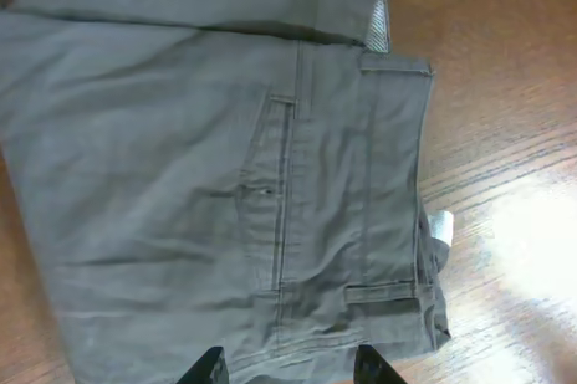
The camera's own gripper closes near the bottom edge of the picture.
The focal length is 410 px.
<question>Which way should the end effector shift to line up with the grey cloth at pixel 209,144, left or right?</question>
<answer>Left!</answer>
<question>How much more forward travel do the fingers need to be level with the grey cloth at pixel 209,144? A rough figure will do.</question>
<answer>20 cm forward.</answer>
